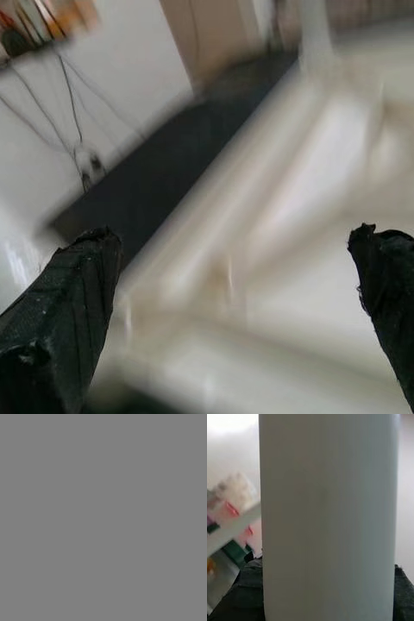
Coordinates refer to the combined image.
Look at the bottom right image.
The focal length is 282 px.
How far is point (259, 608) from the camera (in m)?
0.063
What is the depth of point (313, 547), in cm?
5.6
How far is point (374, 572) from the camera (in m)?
0.058
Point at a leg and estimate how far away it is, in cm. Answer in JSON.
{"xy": [327, 527], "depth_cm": 5.6}
